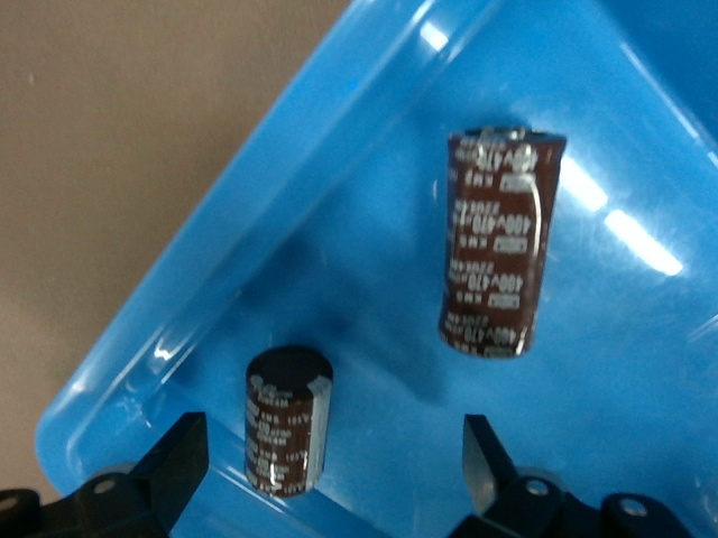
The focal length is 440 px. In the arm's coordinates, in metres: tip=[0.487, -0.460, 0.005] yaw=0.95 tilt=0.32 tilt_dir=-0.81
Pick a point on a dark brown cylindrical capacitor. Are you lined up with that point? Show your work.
Dark brown cylindrical capacitor: pixel (502, 168)
Where the gripper would land: (338, 418)
Error right in the picture ≈ 0.047 m
Error up in the picture ≈ 0.103 m
Picture right, in the arm's axes = (cos(yaw), sin(yaw)) = (cos(0.95), sin(0.95)) = (0.582, 0.813)
Picture up, in the arm's axes = (-sin(yaw), cos(yaw)) = (-0.813, 0.582)
Move = error right * picture right + error up * picture up = 0.047 * (0.582, 0.813) + 0.103 * (-0.813, 0.582) = (-0.056, 0.098) m
New position = tip + move = (0.487, -0.460) + (-0.056, 0.098) = (0.431, -0.362) m
Length of the move = sqrt((-0.056)^2 + 0.098^2) = 0.113 m
Lined up (within 0.02 m)? 0.113 >= 0.02, so no
